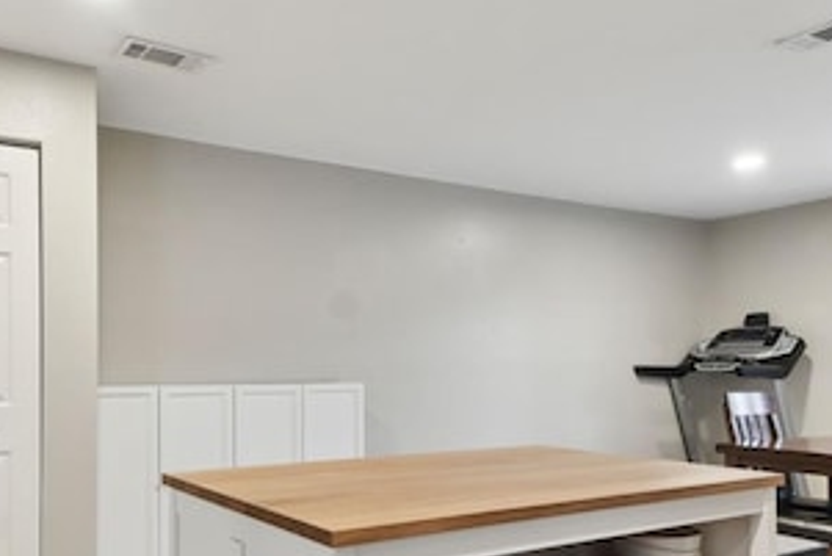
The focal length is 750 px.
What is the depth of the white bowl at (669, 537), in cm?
177.2
